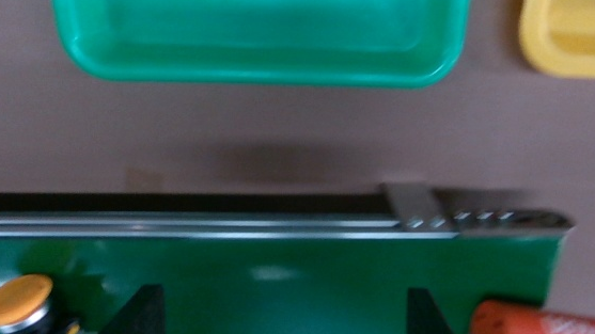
Should the end effector go left or right so it's aligned with the yellow button near 11,303? -> left
Should the end effector go left or right so it's aligned with the yellow tray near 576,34? -> right
How far is it, along the gripper's heading, from the fingertips to the yellow button near 11,303, in m? -> 0.083
I need the approach-axis distance from the fingertips to the yellow tray. I need it in m. -> 0.132
